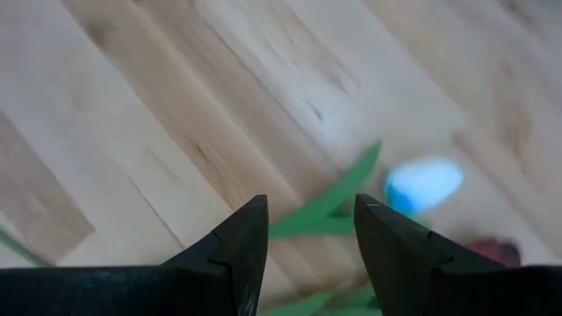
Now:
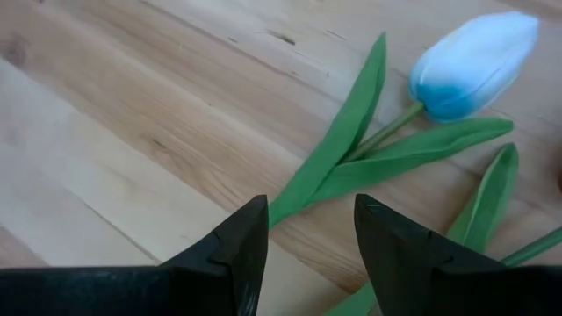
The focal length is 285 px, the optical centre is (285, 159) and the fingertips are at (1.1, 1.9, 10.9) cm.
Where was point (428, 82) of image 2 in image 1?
[397, 187]
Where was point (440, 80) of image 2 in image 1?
[402, 191]
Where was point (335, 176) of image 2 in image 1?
[321, 222]
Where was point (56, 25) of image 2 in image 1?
[142, 25]
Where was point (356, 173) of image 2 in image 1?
[334, 227]
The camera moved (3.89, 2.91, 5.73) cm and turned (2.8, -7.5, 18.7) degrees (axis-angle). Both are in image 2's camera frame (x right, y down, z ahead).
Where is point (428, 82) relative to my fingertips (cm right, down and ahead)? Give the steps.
Match in image 1: (397, 187)
Lens distortion: small
Without the rotation = (397, 187) rotated by (-2.8, 7.5, -18.7) degrees = (448, 157)
Shift in y = 157 - 82 = 75 px
Pixels from centre = 157 - 159 = -2 px
Depth = (focal length * move down - pixels from centre * move ahead) / shift = (285 * 2.91 - (-2) * 5.73) / 75 = (829.35 - (-11.46)) / 75 = 840.81 / 75 = 11.2 cm
Right of the camera = (x - centre x) * depth / focal length = (428 - 285) * 11.2 / 285 = 5.6 cm
Down from the camera = (y - centre y) * depth / focal length = (82 - 159) * 11.2 / 285 = -3.0 cm
From the fingertips = (right, down, depth) - fingertips = (5.6, -3.0, 11.2) - (1.1, 1.9, 10.9) = (4.5, -4.9, 0.3) cm
Would closing now pinch that exact spot? no
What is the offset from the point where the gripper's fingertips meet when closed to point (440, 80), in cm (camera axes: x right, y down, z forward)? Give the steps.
Match in image 1: (402, 191)
Lens distortion: small
Without the rotation = (402, 191) rotated by (-2.8, 7.5, -18.7) degrees = (455, 159)
Shift in y = 159 - 80 = 79 px
Pixels from centre = 159 - 159 = 0 px
Depth = (focal length * move down - pixels from centre * move ahead) / shift = (285 * 2.91 - 0 * 5.73) / 79 = (829.35 - 0) / 79 = 829.35 / 79 = 10.5 cm
Right of the camera = (x - centre x) * depth / focal length = (440 - 285) * 10.5 / 285 = 5.7 cm
Down from the camera = (y - centre y) * depth / focal length = (80 - 159) * 10.5 / 285 = -2.9 cm
From the fingertips = (right, down, depth) - fingertips = (5.7, -2.9, 10.5) - (1.1, 1.9, 10.9) = (4.6, -4.8, -0.4) cm
Would closing now pinch that exact spot? no
